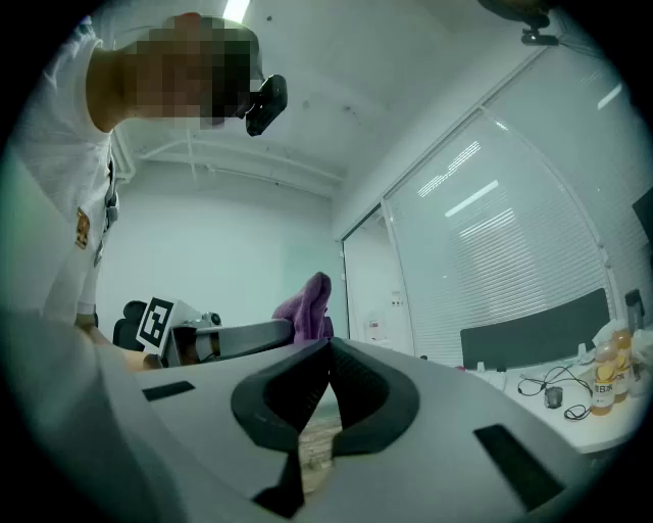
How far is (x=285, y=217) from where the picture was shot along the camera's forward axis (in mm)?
2172

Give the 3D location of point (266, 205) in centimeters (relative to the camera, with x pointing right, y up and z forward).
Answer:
(-92.4, 82.3, 212.9)

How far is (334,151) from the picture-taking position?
217.9 centimetres

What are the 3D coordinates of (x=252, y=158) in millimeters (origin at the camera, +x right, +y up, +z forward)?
(-1224, 1640, 2057)

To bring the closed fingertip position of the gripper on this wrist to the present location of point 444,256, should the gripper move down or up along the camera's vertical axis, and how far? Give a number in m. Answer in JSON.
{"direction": "up", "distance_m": 0.082}

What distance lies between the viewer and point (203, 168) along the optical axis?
6.336 ft

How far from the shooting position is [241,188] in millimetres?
2080

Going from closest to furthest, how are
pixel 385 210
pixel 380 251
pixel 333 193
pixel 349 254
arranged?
pixel 385 210, pixel 380 251, pixel 349 254, pixel 333 193

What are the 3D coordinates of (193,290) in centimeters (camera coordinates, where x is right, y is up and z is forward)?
(-149.2, -32.5, 135.9)

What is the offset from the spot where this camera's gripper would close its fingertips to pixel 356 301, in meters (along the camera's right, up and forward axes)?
(0.419, -0.554, 2.121)

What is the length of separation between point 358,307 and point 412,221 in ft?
4.927

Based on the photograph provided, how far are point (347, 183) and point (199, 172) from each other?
2475 mm

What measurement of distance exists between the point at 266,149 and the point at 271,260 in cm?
182.0

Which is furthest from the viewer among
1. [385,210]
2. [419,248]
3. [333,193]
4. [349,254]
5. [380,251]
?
[333,193]

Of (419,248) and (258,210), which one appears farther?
(258,210)

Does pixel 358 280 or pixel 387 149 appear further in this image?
pixel 358 280

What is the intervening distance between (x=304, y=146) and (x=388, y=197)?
1.643 metres

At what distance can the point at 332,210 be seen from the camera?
8.437 ft

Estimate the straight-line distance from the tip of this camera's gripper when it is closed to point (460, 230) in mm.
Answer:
1166

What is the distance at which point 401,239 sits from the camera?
129.3cm

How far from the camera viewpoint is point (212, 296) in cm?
142.4

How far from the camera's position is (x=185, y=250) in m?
1.456

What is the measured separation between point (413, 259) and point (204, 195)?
2.759 metres

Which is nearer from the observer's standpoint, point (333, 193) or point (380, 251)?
point (380, 251)

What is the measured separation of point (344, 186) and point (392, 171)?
3.428 feet

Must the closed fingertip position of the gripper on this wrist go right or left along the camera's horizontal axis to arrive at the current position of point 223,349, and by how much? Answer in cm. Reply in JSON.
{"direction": "left", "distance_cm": 9.2}

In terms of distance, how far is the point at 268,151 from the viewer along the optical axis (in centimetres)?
207.1
